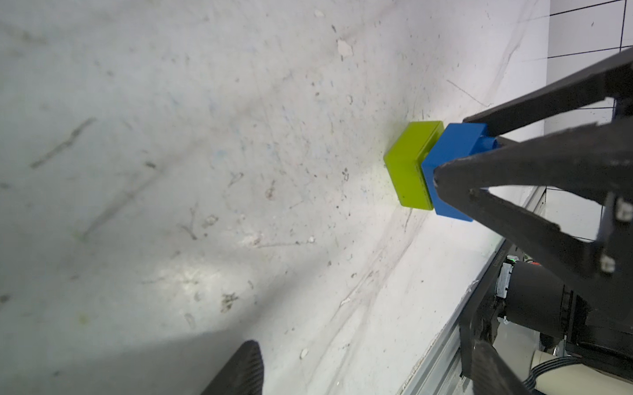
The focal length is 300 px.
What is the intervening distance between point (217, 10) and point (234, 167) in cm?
4.0

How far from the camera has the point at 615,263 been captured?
0.241 feet

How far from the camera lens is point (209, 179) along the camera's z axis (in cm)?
8.9

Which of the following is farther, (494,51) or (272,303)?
(494,51)

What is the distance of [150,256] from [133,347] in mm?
21

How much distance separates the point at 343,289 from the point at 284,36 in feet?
0.319

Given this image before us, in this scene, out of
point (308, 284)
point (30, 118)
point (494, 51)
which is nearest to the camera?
point (30, 118)

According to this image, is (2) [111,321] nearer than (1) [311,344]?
Yes

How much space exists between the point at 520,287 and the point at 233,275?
0.295m

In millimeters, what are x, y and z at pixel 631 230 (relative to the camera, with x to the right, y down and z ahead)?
(83, 8, 65)

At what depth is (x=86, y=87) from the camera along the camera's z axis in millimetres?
71

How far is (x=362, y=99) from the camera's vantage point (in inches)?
5.01

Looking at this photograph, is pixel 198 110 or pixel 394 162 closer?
pixel 198 110

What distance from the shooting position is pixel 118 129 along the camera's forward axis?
7.5 centimetres

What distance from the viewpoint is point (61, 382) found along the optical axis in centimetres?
7.5

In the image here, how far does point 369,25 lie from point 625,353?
291mm

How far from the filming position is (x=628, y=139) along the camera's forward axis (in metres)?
0.062

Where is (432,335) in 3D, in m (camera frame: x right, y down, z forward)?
(0.085, 0.093, 0.204)

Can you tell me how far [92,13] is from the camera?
0.070 meters

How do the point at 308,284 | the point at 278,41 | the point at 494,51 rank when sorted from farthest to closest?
the point at 494,51 > the point at 308,284 > the point at 278,41

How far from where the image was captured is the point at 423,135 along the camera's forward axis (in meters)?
0.138

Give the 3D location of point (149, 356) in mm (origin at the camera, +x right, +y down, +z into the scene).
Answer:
(-41, 38, 86)
